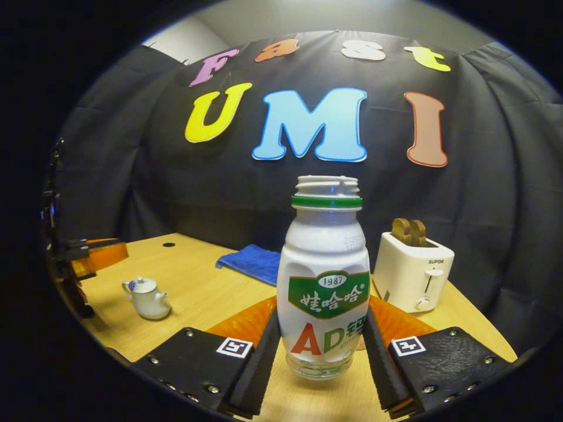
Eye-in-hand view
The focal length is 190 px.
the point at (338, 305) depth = 8.2 cm
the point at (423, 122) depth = 38.5 cm
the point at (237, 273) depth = 47.9 cm
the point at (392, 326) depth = 7.1 cm
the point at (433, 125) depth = 37.5 cm
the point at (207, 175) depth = 63.1 cm
